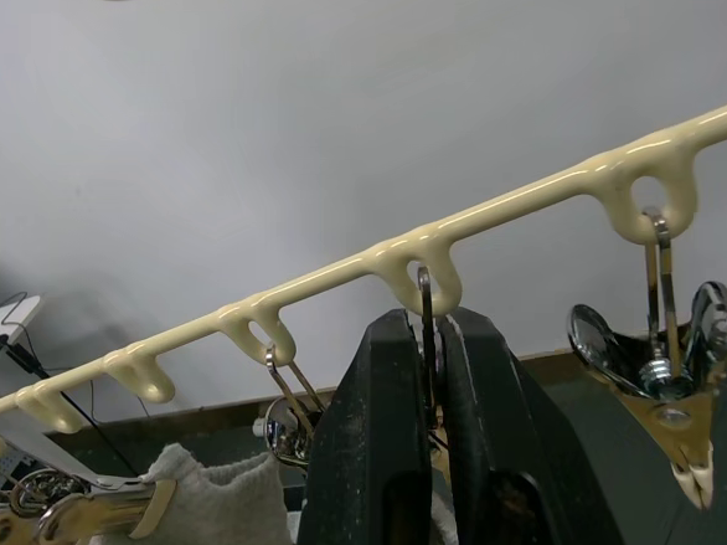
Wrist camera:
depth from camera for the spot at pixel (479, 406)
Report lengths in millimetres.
67 mm

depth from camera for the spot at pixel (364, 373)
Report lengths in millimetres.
76 mm

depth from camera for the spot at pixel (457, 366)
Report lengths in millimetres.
79 mm

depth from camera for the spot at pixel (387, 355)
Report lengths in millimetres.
79 mm

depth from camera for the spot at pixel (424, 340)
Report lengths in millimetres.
97 mm

